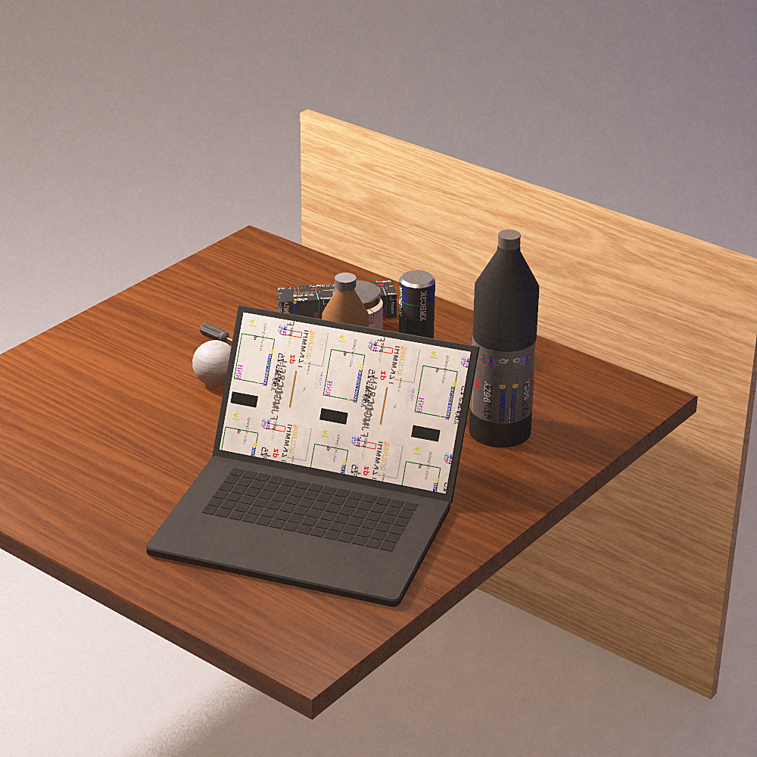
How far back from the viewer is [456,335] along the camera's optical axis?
2.983 meters

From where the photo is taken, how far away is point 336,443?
2622 mm

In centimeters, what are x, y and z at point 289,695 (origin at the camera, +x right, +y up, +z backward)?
(-10.4, -37.1, -227.3)

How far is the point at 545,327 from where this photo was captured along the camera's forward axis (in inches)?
124.95

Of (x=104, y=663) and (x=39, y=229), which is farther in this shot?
(x=39, y=229)

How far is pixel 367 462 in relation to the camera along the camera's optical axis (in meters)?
2.610

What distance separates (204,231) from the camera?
4.760 meters

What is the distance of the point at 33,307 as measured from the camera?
442.2cm

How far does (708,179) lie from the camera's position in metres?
5.042

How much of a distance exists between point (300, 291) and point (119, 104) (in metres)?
2.567

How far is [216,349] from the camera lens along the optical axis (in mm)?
2814

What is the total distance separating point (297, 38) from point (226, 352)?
321.0 cm

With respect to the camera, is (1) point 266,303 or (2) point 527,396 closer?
(2) point 527,396

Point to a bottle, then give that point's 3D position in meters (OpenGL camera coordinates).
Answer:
(504,347), at (0.171, 0.043, -2.631)

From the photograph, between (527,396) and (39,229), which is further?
(39,229)

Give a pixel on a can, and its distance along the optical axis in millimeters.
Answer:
(417, 303), 2854 millimeters

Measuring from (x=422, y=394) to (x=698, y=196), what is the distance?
2.525m

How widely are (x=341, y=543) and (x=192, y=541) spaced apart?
0.630ft

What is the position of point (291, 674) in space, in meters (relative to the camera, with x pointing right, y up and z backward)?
(-0.102, -0.350, -2.290)
